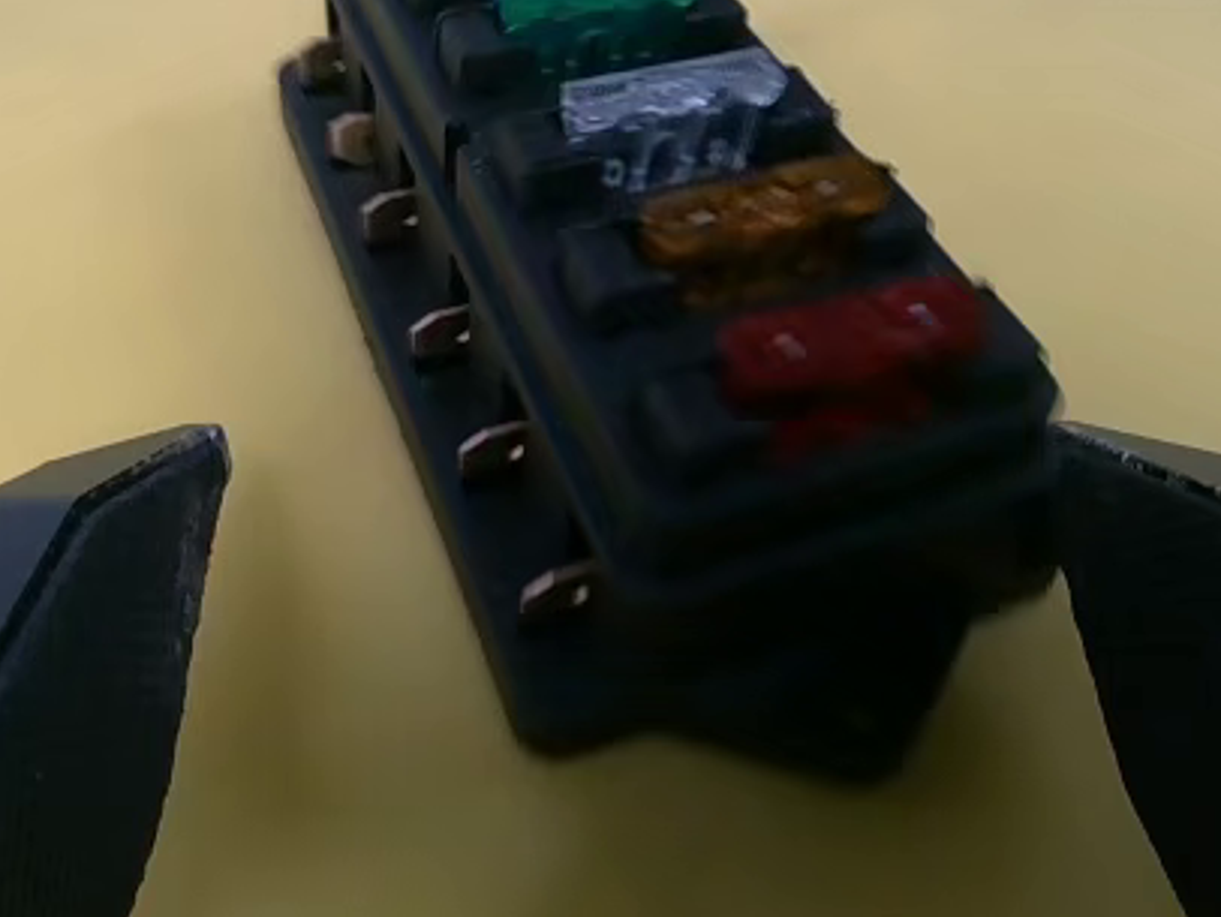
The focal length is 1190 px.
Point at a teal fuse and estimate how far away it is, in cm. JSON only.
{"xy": [615, 13], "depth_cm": 11.8}
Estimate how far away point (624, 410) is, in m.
0.091
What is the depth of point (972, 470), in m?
0.094
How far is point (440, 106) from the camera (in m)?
0.116
